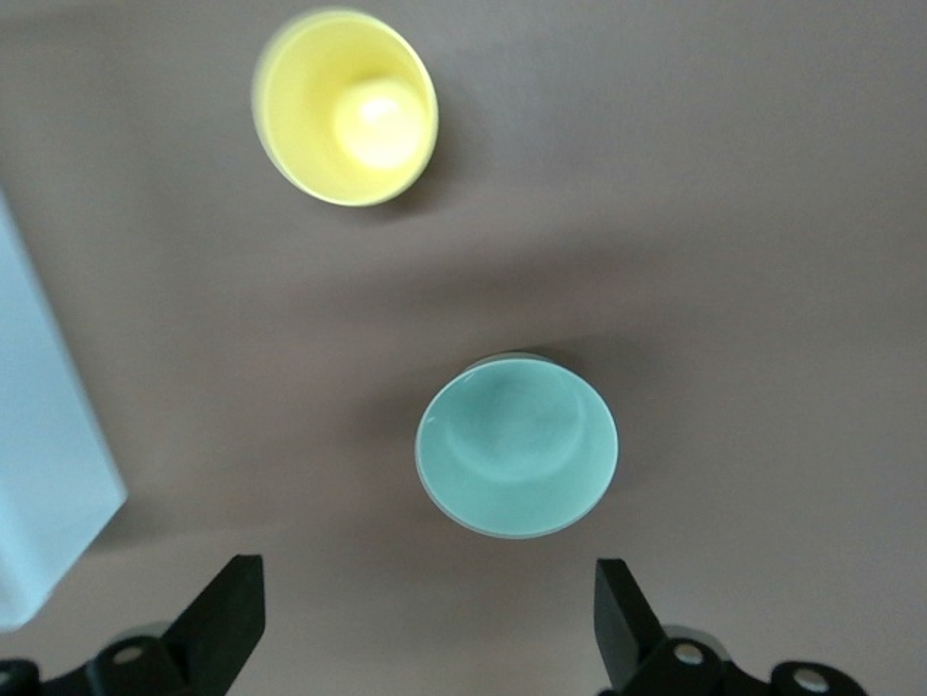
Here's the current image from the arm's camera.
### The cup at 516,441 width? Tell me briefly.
Probably around 0.119 meters.

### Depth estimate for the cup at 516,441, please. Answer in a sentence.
Its depth is about 0.384 meters.

